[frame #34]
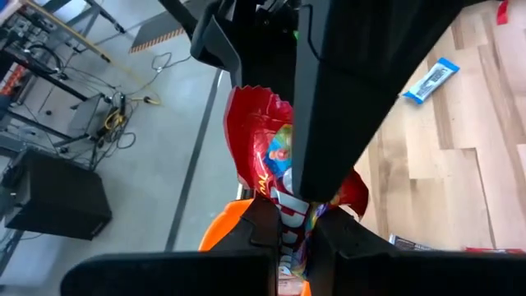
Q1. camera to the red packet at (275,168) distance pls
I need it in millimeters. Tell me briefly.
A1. About 92 millimetres.

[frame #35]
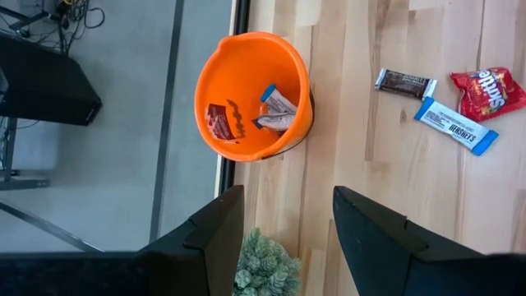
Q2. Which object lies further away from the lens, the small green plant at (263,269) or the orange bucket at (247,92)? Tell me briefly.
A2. The orange bucket is the more distant one.

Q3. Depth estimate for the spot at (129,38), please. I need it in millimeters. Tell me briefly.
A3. The spot at (129,38) sits about 1955 millimetres away.

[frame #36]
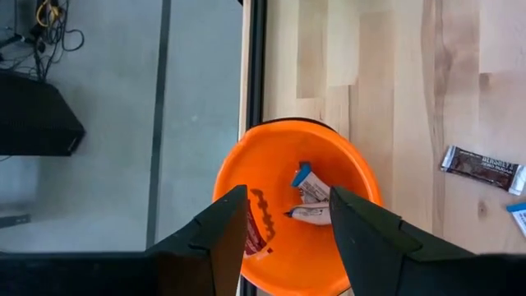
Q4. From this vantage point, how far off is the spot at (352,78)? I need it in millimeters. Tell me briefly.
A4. Estimated at 360 millimetres.

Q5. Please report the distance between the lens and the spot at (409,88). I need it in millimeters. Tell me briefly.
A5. Depth: 331 millimetres.

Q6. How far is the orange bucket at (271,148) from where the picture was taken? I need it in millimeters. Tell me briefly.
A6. Somewhere near 300 millimetres.

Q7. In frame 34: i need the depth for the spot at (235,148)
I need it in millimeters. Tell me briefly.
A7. Depth: 103 millimetres.

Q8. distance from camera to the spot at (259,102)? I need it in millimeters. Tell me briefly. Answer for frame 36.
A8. I'd estimate 407 millimetres.

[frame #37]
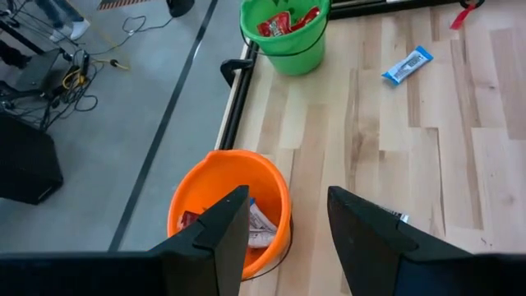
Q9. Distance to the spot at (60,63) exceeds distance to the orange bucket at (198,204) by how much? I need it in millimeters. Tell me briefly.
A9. Around 2204 millimetres, I think.

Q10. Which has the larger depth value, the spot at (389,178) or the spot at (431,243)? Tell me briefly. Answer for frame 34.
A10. The spot at (389,178), I'd say.

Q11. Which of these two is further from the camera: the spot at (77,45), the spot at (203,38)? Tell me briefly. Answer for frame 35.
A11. The spot at (77,45) is more distant.

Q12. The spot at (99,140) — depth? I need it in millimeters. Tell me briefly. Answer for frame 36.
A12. I'd say 1857 millimetres.

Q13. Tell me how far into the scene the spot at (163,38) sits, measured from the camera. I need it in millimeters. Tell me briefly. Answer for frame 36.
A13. About 1641 millimetres from the camera.

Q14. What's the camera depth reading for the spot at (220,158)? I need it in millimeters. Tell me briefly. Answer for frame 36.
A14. Roughly 1432 millimetres from the viewpoint.

